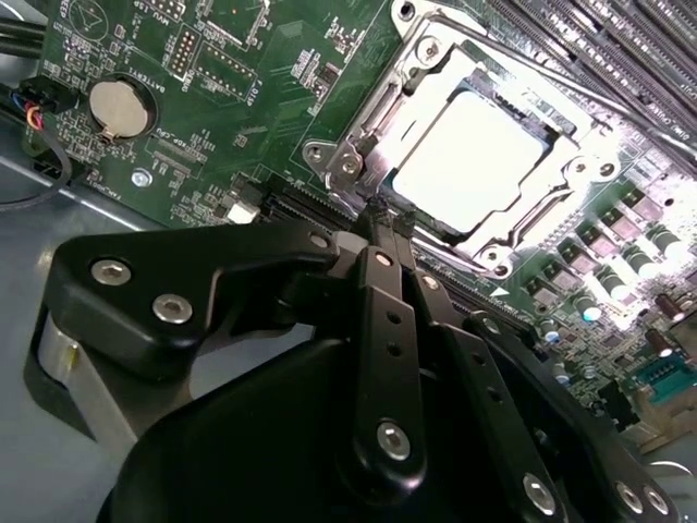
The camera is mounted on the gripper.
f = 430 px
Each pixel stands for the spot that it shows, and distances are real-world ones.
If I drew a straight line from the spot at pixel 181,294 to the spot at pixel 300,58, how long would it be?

Approximately 4.0 inches.

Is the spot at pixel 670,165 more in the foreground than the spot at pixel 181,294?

Nope.

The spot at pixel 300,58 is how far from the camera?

Approximately 5.7 inches.

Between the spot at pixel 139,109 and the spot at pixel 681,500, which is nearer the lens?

The spot at pixel 139,109.

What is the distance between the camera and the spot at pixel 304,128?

Approximately 6.2 inches.

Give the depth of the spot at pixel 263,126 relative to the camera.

Approximately 6.2 inches.

